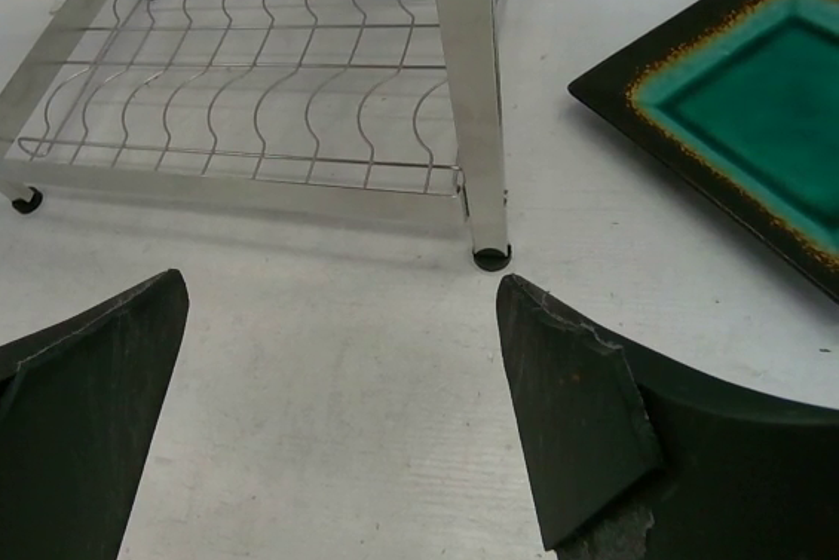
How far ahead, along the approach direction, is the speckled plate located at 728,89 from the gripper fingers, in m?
0.221
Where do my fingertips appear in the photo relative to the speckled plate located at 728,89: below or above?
below
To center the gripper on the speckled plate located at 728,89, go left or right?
right
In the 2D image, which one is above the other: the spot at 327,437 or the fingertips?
the fingertips
